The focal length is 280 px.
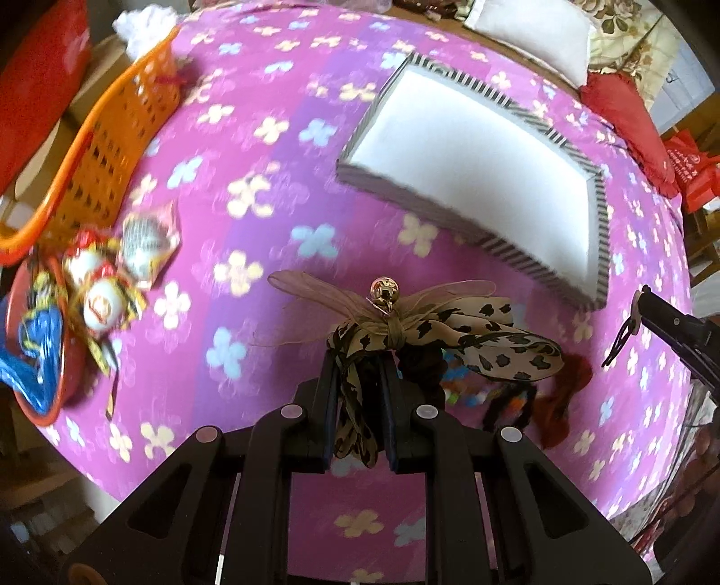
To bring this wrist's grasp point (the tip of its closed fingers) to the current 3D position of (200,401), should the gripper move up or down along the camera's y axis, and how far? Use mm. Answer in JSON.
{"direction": "down", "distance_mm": 58}

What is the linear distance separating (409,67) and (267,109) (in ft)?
0.647

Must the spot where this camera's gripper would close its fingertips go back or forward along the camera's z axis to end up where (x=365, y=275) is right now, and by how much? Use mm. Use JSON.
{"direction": "forward", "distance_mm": 106}

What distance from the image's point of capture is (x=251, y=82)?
0.266m

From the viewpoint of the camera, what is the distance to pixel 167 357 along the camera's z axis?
0.206 meters

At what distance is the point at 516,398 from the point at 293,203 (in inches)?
10.75

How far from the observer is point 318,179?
0.246m

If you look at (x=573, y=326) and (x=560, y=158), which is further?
(x=560, y=158)

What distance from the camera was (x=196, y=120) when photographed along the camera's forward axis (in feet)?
0.823

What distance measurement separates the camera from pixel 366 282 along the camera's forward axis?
23.6cm

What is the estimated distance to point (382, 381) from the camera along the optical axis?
0.094 metres

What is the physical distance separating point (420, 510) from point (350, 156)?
0.347m

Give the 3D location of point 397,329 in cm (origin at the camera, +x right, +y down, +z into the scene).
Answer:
(1.6, 1.4, 11.1)

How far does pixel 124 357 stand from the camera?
0.199m

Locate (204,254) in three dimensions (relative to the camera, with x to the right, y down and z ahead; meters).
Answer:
(-0.140, -0.038, 0.225)

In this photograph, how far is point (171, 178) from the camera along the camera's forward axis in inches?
9.21

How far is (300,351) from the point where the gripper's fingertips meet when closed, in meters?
0.102

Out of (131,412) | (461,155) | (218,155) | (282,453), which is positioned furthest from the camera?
(461,155)

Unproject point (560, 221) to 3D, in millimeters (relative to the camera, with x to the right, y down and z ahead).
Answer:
(255, -92, 271)

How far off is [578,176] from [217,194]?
48.2 centimetres

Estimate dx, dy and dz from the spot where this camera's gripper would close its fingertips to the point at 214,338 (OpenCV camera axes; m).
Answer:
(-0.121, 0.003, 0.084)

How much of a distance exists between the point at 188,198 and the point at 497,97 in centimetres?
39.2

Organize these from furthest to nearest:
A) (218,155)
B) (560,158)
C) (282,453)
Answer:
(560,158)
(218,155)
(282,453)

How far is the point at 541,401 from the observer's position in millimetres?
222

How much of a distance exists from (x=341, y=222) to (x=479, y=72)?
385mm

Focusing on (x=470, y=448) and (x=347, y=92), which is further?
(x=347, y=92)
